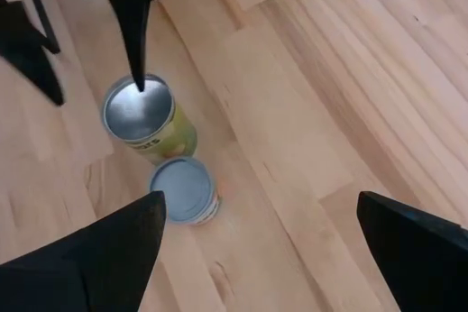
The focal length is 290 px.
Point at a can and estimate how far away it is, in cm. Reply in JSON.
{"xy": [145, 119], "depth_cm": 25.9}
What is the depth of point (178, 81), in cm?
37.7
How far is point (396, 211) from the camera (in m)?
0.087
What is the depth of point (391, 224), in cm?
8.8
